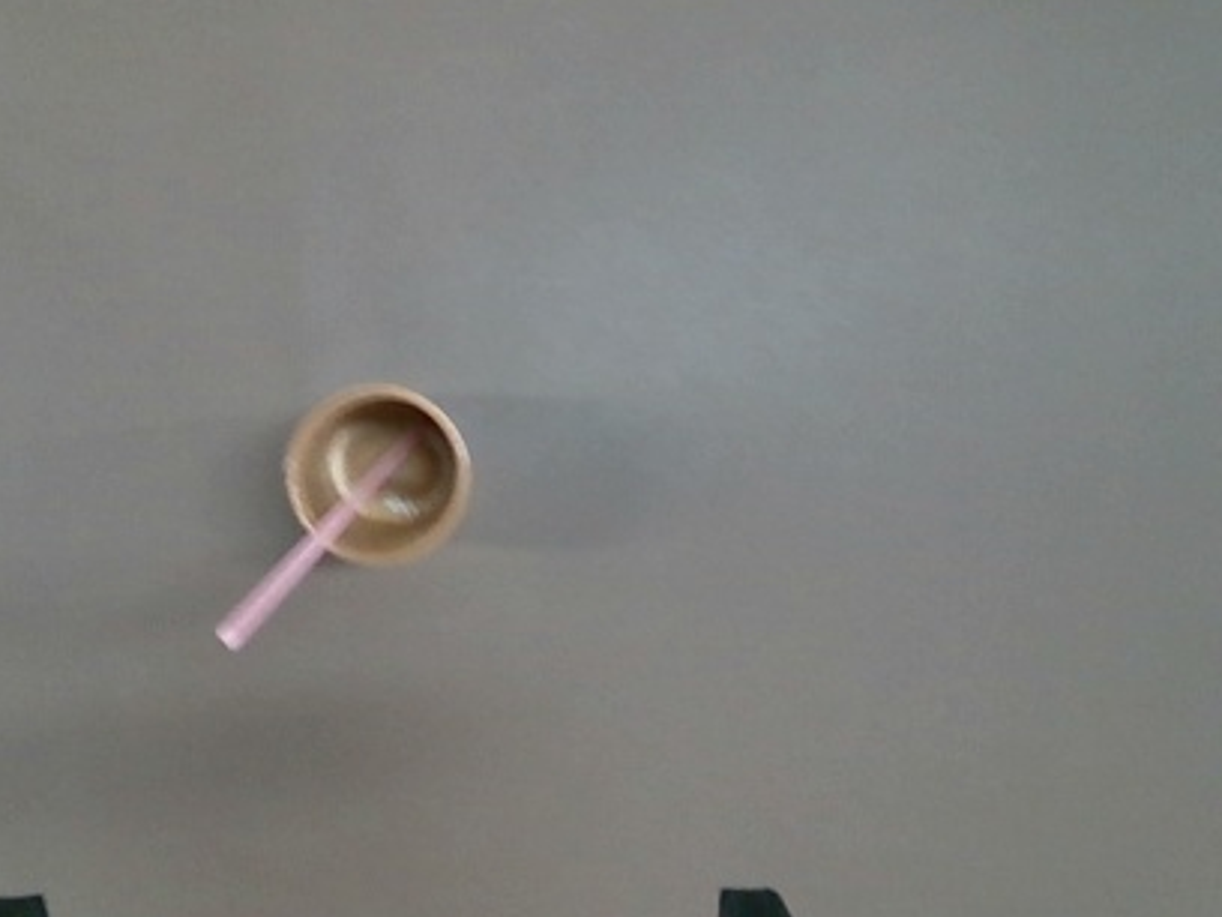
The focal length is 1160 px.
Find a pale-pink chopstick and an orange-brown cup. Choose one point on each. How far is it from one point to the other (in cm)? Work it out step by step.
Pale-pink chopstick: at (318, 540), depth ~ 59.3 cm
Orange-brown cup: at (339, 442), depth ~ 61.3 cm
Offset in the image plane ~ 5.2 cm
Depth offset = 61.3 - 59.3 = 2.0 cm
Total distance = sqrt(offset in the image plane**2 + depth offset**2) = sqrt(5.2**2 + 2.0**2) = 5.6 cm
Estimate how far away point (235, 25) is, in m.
0.62
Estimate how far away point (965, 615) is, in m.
0.64
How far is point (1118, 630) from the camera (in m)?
0.64
